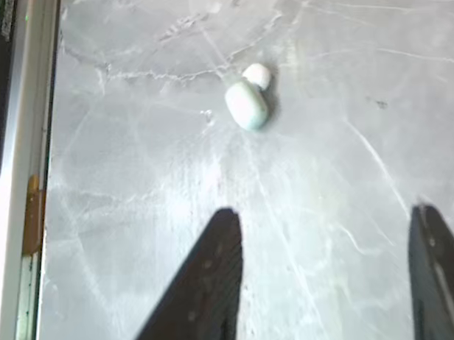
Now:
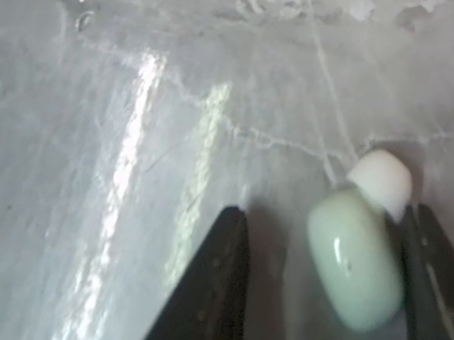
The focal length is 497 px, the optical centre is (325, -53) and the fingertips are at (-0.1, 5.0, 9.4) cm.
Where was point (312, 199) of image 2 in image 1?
[222, 89]
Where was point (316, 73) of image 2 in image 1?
[205, 41]
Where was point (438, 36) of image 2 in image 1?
[249, 2]
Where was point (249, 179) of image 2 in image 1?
[191, 93]
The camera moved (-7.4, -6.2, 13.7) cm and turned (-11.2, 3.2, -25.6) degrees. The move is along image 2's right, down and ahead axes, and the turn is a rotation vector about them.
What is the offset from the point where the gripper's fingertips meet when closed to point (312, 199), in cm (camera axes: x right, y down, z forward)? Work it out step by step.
Match in image 1: (222, 89)
Lens distortion: small
Corrected for the turn = (222, 89) rotated by (11.2, -3.2, 25.6) degrees = (167, -70)
Disparity in y = -70 − 199 = -269 px
Pixels from centre = -70 − (-53) = -17 px
Depth = (focal length × move down − pixels from centre × move ahead) / disparity = (497 × (-6.2) − (-17) × 13.7) / (-269) = (-3081.4 − (-232.9)) / (-269) = -2848.5 / (-269) = 10.6 cm
Right of the camera ≈ -0.3 cm
Down from the camera ≈ 5.1 cm
Offset = (right, down, depth) − fingertips = (-0.3, 5.1, 10.6) − (-0.1, 5.0, 9.4) = (-0.2, 0.1, 1.2) cm
Is that point where the fingertips would close? maybe
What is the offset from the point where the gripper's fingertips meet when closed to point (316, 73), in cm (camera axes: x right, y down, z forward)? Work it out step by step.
Match in image 1: (205, 41)
Lens distortion: small
Corrected for the turn = (205, 41) rotated by (11.2, -3.2, 25.6) degrees = (169, -121)
Disparity in y = -121 − 73 = -194 px
Pixels from centre = -121 − (-53) = -68 px
Depth = (focal length × move down − pixels from centre × move ahead) / disparity = (497 × (-6.2) − (-68) × 13.7) / (-194) = (-3081.4 − (-931.6)) / (-194) = -2149.8 / (-194) = 11.1 cm
Right of the camera ≈ -0.2 cm
Down from the camera ≈ 2.6 cm
Offset = (right, down, depth) − fingertips = (-0.2, 2.6, 11.1) − (-0.1, 5.0, 9.4) = (-0.1, -2.4, 1.7) cm
Is that point where the fingertips would close? no
